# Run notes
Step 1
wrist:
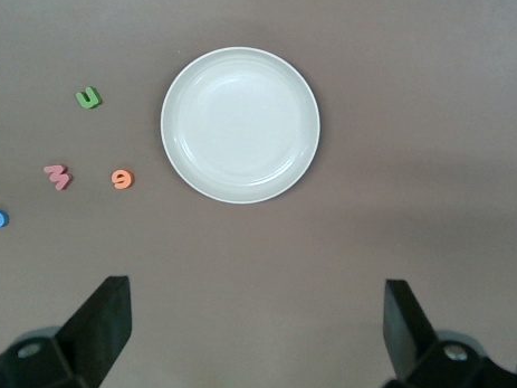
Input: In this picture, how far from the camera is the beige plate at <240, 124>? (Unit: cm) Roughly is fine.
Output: About 56cm
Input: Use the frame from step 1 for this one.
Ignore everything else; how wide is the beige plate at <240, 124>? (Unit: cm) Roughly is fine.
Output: About 20cm
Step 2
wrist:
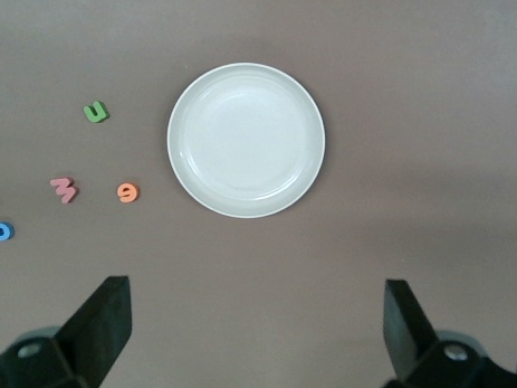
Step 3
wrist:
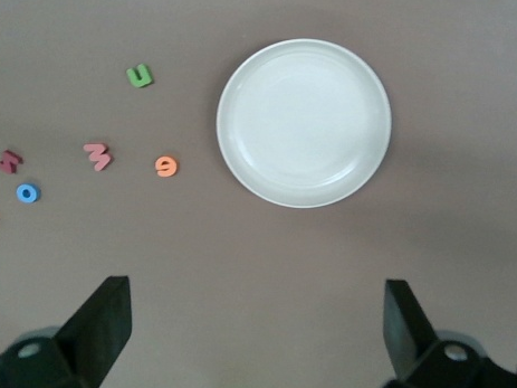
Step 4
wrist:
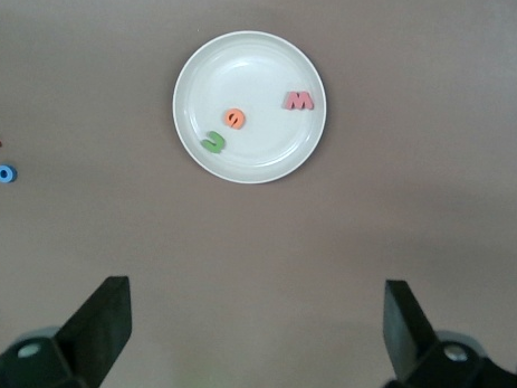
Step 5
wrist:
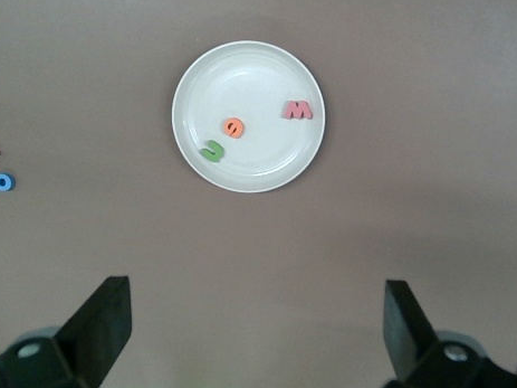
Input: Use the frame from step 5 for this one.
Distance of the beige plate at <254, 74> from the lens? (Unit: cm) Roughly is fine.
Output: About 57cm
